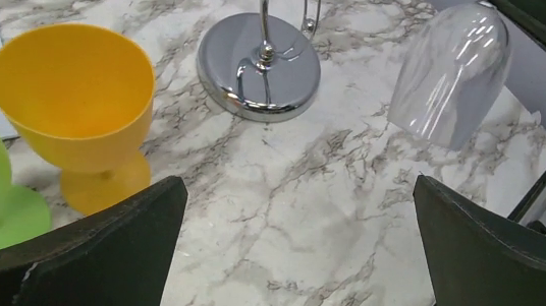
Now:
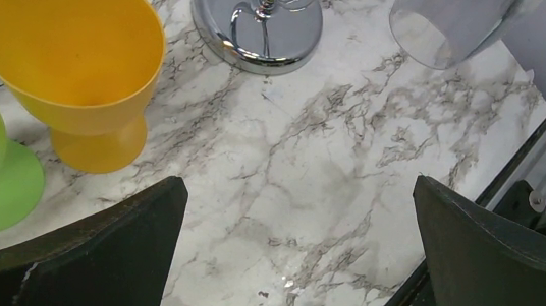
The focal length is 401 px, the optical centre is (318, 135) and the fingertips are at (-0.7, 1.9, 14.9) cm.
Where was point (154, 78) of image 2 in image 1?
[146, 112]
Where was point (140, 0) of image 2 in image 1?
[134, 48]
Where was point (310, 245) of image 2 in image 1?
[311, 289]
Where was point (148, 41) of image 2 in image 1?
[140, 82]
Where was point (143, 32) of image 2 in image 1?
[136, 74]
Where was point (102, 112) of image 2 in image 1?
[94, 144]
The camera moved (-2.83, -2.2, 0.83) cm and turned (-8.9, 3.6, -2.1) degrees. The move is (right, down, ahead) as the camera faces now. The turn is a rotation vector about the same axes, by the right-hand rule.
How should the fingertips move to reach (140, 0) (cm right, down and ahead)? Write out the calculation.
Match in image 1: (134, 48)
Lens distortion: small
Corrected for the turn = (134, 48) rotated by (8.9, -3.6, 2.1) degrees = (97, -32)
Shift in x = 97 - 140 = -43 px
Pixels from centre = 97 - 318 = -221 px
Depth = (focal length * move right - pixels from centre * move ahead) / shift = (401 * (-2.83) - (-221) * 0.83) / (-43) = (-1134.83 - (-183.43)) / (-43) = -951.4 / (-43) = 22.1 cm
Right of the camera ~ -9.9 cm
Down from the camera ~ -7.5 cm
Offset = (right, down, depth) - fingertips = (-9.9, -7.5, 22.1) - (-0.7, 1.9, 14.9) = (-9.2, -9.4, 7.2) cm
Between the fingers? no
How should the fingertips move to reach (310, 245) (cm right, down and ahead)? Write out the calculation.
Match in image 1: (311, 289)
Lens distortion: small
Corrected for the turn = (311, 289) rotated by (8.9, -3.6, 2.1) degrees = (282, 221)
Shift in x = 282 - 310 = -28 px
Pixels from centre = 282 - 318 = -36 px
Depth = (focal length * move right - pixels from centre * move ahead) / shift = (401 * (-2.83) - (-36) * 0.83) / (-28) = (-1134.83 - (-29.88)) / (-28) = -1104.95 / (-28) = 39.5 cm
Right of the camera = (x - centre x) * depth / focal length = (310 - 318) * 39.5 / 401 = -0.8 cm
Down from the camera = (y - centre y) * depth / focal length = (245 - 135) * 39.5 / 401 = 10.8 cm
Offset = (right, down, depth) - fingertips = (-0.8, 10.8, 39.5) - (-0.7, 1.9, 14.9) = (-0.1, 8.9, 24.6) cm
Between the fingers? no
